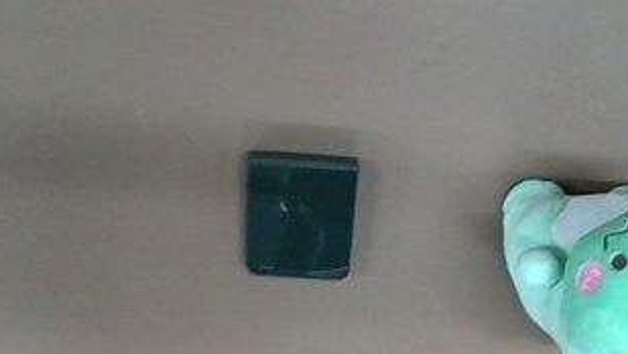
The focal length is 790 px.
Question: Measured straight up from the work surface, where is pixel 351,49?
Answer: Around 0 mm

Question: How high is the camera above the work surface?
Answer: Around 491 mm

